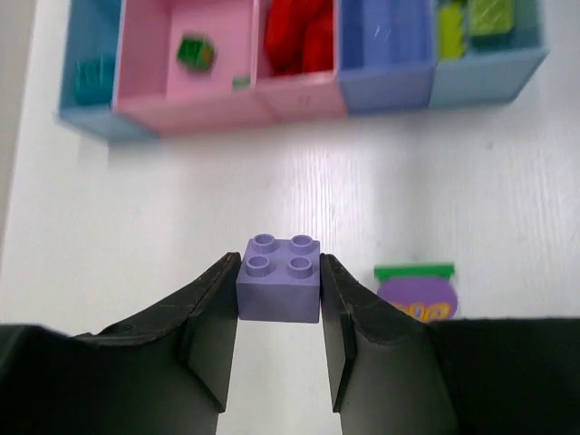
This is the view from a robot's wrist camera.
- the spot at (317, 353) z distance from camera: 13.0 inches.
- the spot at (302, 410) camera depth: 12.8 inches.
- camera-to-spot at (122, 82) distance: 14.0 inches.
